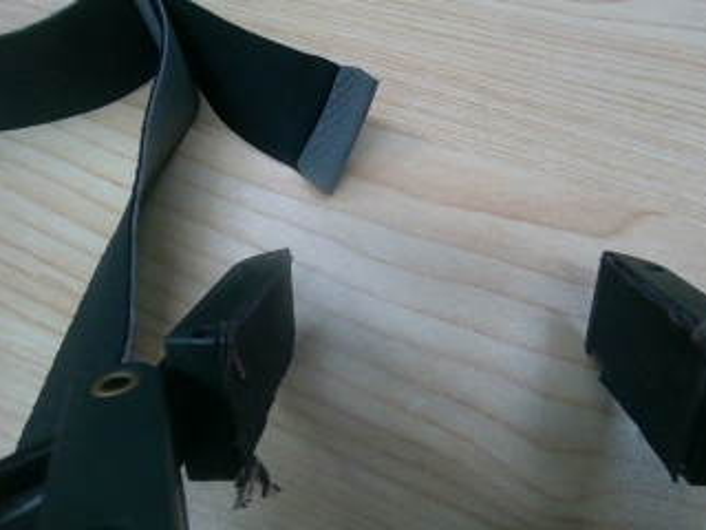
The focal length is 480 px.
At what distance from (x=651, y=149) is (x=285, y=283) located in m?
0.110

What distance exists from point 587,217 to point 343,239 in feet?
0.209

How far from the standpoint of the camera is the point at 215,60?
0.417 ft

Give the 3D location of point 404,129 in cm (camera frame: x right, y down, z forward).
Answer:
(1.5, -3.9, 13.8)

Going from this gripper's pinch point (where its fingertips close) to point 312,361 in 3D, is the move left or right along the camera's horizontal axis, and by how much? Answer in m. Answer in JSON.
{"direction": "left", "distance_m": 0.027}

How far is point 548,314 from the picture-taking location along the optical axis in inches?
4.26

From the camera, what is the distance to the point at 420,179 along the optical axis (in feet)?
0.424

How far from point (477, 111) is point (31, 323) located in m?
0.128

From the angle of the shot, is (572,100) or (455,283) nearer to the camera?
(455,283)

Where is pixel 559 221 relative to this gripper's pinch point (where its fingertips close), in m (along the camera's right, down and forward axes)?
(0.035, -0.018, 0.009)

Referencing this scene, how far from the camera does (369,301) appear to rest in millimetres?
114

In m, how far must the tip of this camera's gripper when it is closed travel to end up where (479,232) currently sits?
0.022

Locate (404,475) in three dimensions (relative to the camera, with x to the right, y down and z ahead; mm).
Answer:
(11, 42, 95)

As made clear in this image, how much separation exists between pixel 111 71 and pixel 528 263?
12.8 cm

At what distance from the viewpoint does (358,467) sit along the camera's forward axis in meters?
0.097

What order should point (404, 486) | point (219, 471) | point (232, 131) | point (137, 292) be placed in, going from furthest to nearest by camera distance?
point (232, 131)
point (137, 292)
point (404, 486)
point (219, 471)

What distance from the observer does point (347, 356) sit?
0.354 ft

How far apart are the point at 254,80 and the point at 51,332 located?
0.077 metres

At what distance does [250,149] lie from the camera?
0.138m

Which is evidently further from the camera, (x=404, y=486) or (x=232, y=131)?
(x=232, y=131)

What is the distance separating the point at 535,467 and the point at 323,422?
4.4 cm

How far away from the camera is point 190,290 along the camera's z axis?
0.119 metres

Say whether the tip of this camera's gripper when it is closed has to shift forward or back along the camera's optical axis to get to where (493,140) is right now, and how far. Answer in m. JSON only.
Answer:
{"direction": "forward", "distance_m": 0.023}

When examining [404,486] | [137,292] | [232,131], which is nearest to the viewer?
[404,486]

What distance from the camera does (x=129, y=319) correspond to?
9.0 centimetres

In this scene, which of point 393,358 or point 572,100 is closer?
point 393,358

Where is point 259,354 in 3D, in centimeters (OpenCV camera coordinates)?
(-1.4, 1.4, 7.5)
